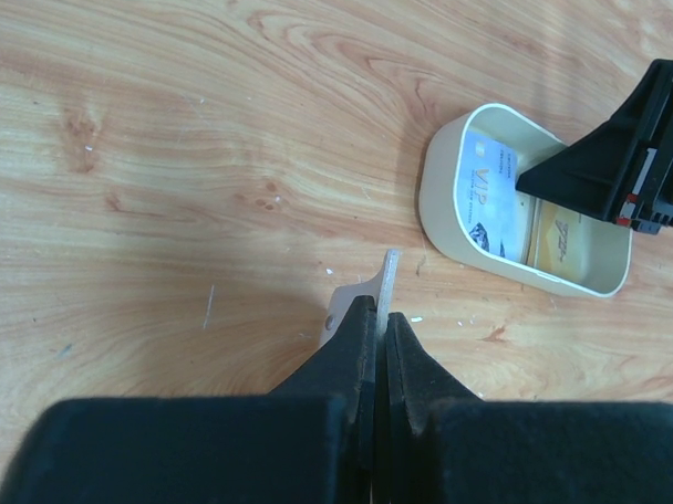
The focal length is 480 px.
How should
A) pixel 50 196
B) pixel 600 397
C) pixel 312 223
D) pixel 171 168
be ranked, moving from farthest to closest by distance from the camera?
pixel 600 397 → pixel 312 223 → pixel 171 168 → pixel 50 196

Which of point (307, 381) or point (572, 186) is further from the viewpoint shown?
point (572, 186)

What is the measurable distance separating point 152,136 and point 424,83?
7.21 inches

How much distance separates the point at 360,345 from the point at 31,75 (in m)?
0.206

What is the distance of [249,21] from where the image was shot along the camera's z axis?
27.4cm

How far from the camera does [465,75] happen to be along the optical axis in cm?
34.7

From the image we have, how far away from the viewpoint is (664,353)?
0.451 m

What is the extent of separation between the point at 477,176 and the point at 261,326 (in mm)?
180

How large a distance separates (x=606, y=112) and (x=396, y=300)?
0.991 ft

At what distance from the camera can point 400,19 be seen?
1.058 ft

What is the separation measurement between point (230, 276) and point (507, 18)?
30.3cm

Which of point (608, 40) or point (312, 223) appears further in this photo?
point (608, 40)

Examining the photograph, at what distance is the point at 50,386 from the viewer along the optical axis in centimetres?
21.9

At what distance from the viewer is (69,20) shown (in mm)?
233

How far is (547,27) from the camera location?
0.398 m

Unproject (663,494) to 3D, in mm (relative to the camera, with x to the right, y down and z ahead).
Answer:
(22, 16, 29)

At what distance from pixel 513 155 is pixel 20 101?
0.297m

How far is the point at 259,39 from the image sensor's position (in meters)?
0.275

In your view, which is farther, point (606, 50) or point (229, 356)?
point (606, 50)

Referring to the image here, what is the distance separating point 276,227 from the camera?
27.2cm

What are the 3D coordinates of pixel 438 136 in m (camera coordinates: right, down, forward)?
(0.067, -0.075, 0.307)

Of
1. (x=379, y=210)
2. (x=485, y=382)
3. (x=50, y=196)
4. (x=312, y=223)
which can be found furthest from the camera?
(x=485, y=382)

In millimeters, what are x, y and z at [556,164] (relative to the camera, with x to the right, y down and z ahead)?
(155, -62, 322)
